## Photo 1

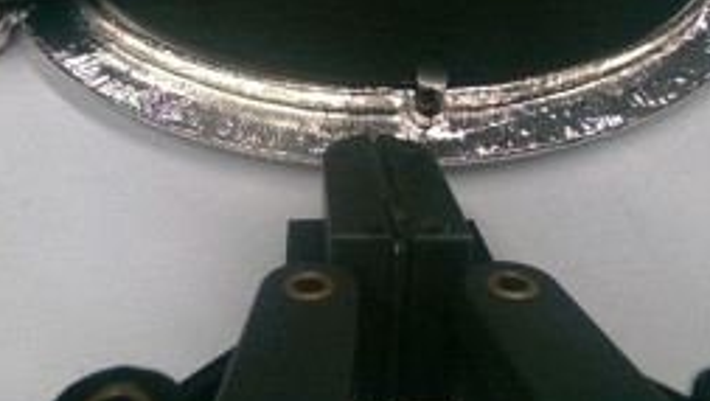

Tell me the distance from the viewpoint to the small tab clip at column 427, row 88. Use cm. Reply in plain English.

I'd say 10.2 cm.

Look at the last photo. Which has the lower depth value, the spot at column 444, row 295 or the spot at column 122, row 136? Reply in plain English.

The spot at column 444, row 295 is closer.

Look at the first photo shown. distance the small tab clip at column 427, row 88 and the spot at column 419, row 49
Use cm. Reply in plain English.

It's about 1.1 cm.

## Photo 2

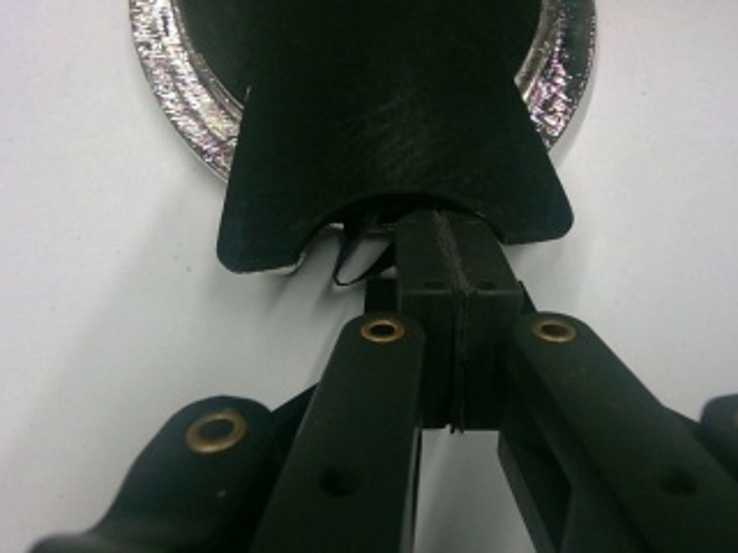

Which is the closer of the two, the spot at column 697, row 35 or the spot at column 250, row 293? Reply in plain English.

The spot at column 250, row 293.

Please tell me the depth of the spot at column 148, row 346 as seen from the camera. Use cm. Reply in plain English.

It's about 11.2 cm away.

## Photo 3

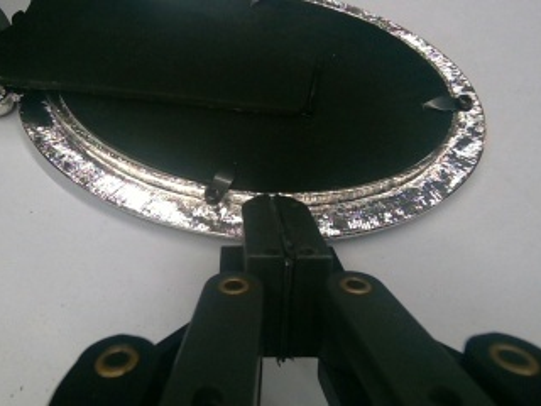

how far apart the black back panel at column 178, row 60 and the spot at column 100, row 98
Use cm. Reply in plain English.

Around 3.2 cm.

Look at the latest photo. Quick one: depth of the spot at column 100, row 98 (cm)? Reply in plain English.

It's about 11.9 cm away.

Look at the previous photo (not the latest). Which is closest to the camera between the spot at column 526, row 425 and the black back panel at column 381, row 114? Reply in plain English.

It looks like the spot at column 526, row 425 is nearer.

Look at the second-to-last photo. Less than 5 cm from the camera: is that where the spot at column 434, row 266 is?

No.

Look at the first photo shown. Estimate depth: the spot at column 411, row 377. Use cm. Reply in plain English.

Roughly 7.7 cm.

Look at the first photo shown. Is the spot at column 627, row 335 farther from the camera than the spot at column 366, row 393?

Yes.

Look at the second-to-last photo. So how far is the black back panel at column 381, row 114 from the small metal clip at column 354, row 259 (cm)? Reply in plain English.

Close to 3.1 cm.

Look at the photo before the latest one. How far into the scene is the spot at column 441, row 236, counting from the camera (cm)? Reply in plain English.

Somewhere near 9.1 cm.

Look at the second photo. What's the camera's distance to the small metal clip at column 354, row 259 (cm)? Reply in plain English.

It's 10.6 cm away.

